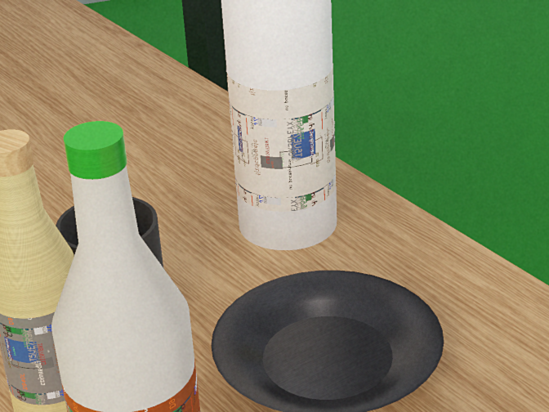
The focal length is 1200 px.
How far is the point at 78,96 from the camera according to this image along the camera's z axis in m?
1.309

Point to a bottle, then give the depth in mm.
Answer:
[24,274], 770 mm

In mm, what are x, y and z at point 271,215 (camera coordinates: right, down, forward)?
(-2, 8, 1022)

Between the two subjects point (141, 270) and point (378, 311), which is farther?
point (378, 311)

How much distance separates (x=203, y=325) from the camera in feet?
3.134

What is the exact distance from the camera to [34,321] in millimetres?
786

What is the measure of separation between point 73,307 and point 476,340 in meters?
0.392

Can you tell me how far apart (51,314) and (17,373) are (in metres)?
0.057

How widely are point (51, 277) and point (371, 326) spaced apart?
0.906ft

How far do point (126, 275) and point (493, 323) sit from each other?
40.4 centimetres

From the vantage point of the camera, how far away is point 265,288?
0.958 m

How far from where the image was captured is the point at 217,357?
0.887 m

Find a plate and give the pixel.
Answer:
(327, 342)

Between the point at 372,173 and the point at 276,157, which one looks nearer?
the point at 276,157

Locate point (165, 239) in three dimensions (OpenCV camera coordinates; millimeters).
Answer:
(-97, 29, 1064)

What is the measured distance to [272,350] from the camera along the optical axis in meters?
0.919

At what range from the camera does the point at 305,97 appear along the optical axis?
96.5 centimetres

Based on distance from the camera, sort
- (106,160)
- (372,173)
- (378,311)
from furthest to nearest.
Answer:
(372,173), (378,311), (106,160)

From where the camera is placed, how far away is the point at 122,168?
0.604m
